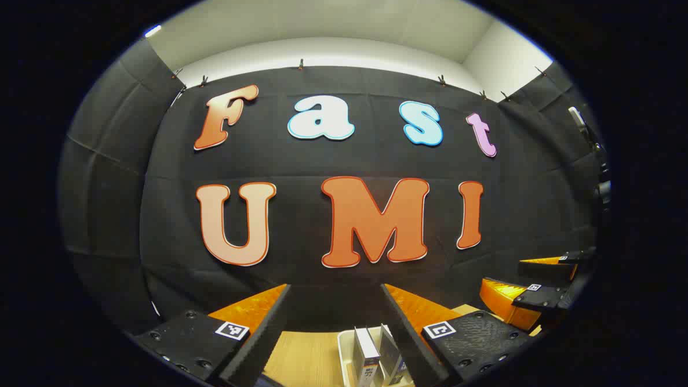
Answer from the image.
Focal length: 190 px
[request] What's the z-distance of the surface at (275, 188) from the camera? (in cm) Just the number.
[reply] 55.8
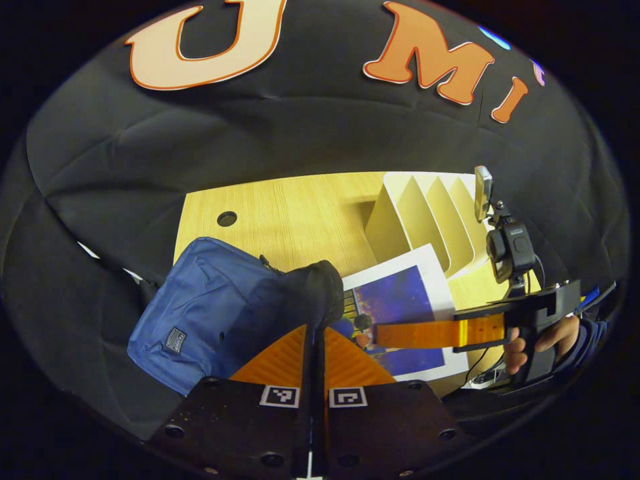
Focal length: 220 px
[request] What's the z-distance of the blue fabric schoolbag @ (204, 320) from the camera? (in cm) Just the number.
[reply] 29.8
